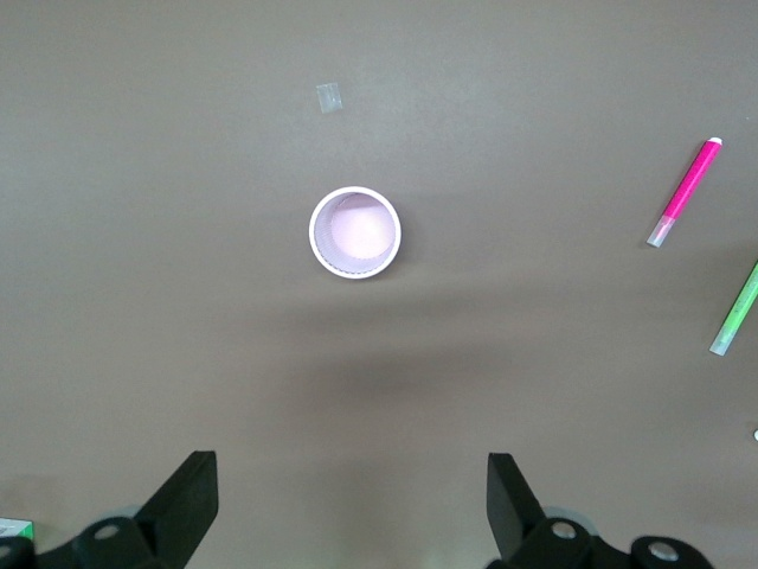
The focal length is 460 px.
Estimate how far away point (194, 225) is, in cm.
55.3
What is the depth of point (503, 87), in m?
0.508
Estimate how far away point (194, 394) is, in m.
0.598
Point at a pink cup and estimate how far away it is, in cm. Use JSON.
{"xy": [355, 232], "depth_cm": 54.2}
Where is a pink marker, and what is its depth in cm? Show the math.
Pixel: (682, 196)
Edges: (653, 245), (717, 137)
Size in the image = √((717 - 653)² + (245 - 137)²) = 126 px
Physical size ≈ 13.3 cm
Distance = focal length × physical size / size in the image = 460 × 13.3 / 126 = 48.6 cm
